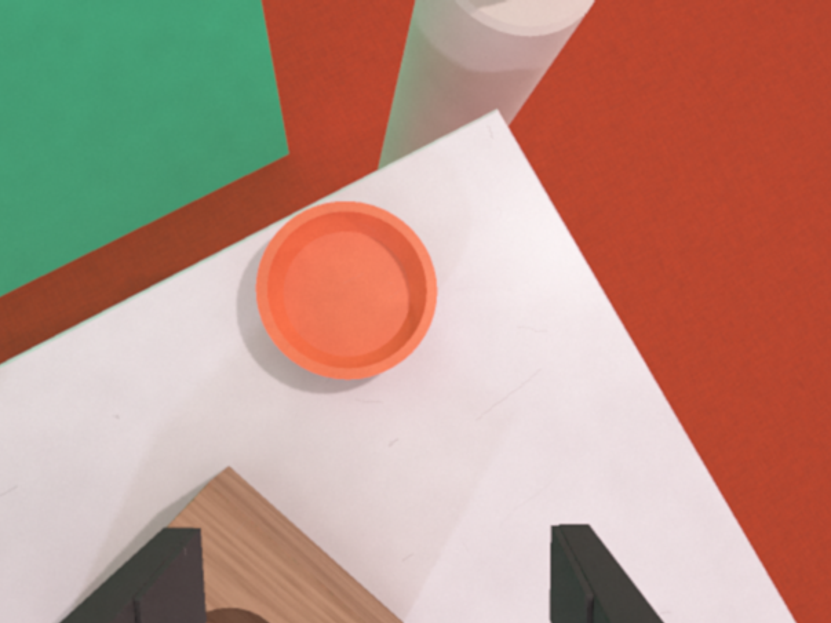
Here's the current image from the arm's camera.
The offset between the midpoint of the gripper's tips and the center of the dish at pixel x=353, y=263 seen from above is 8cm.
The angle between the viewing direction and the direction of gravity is 11°.
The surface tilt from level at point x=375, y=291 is 0°.
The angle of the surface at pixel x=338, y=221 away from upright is 25°.
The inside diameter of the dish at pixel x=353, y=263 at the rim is 7cm.
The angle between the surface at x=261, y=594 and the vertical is 90°.
